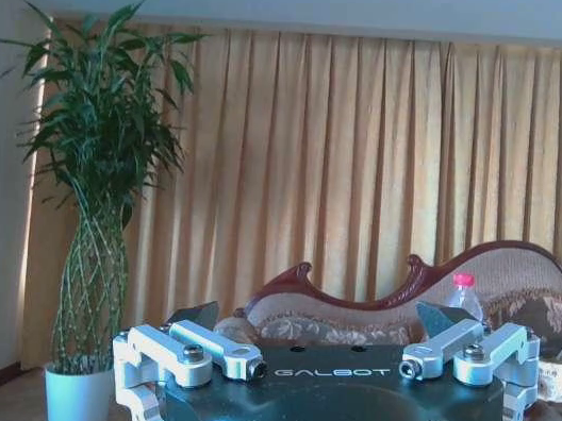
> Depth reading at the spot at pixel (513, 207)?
8.7 feet
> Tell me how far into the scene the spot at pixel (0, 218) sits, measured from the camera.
8.3 feet
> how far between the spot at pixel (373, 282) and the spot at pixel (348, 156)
2.7 feet
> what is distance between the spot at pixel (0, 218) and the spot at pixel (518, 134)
10.7 feet
